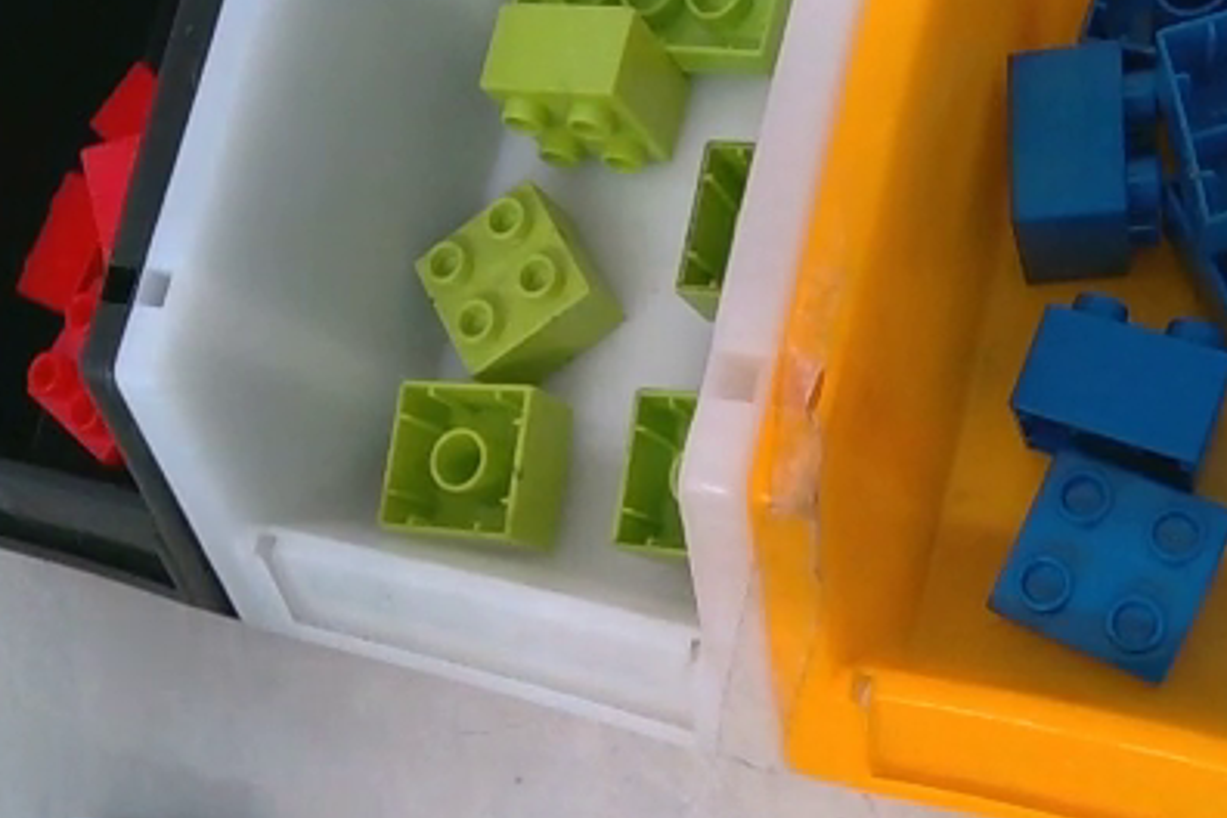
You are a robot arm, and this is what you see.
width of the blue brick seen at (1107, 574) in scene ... 3.1 cm.
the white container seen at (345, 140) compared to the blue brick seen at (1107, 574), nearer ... The blue brick.
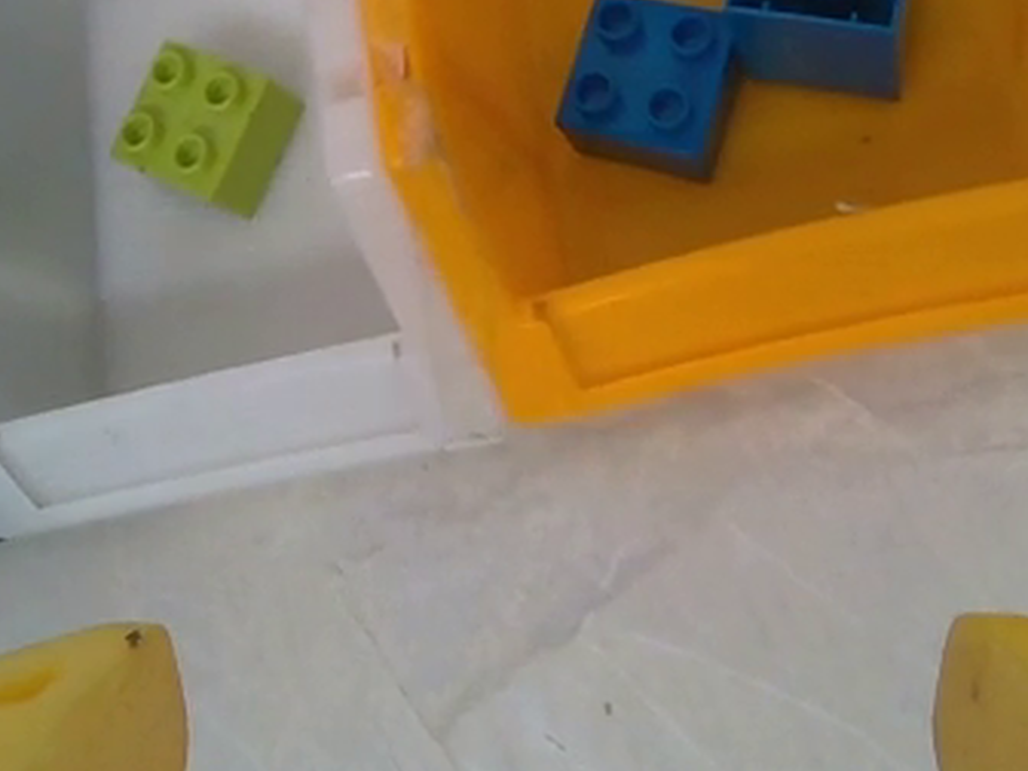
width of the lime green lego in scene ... 3.7 cm.
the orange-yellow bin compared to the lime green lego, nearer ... The orange-yellow bin.
